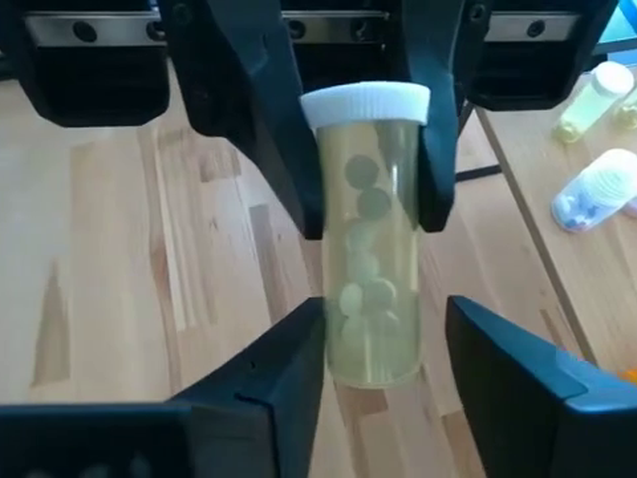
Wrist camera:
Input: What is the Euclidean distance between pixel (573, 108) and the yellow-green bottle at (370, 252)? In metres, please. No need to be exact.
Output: roughly 0.30 m
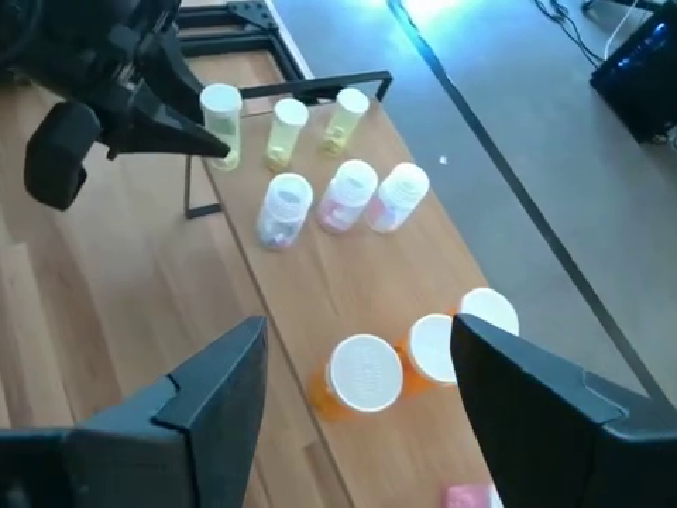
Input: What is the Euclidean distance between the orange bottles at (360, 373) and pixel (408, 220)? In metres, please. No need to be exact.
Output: roughly 0.19 m
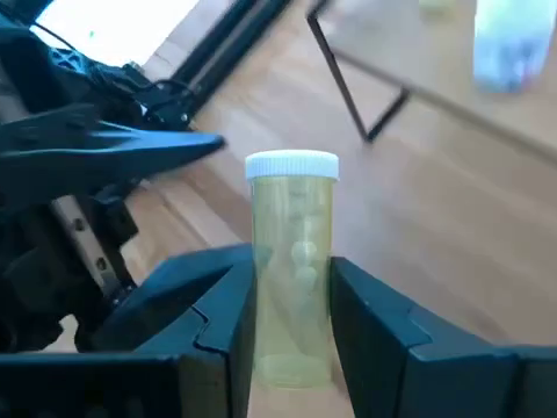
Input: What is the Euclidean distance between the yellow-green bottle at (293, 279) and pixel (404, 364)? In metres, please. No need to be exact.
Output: roughly 0.04 m
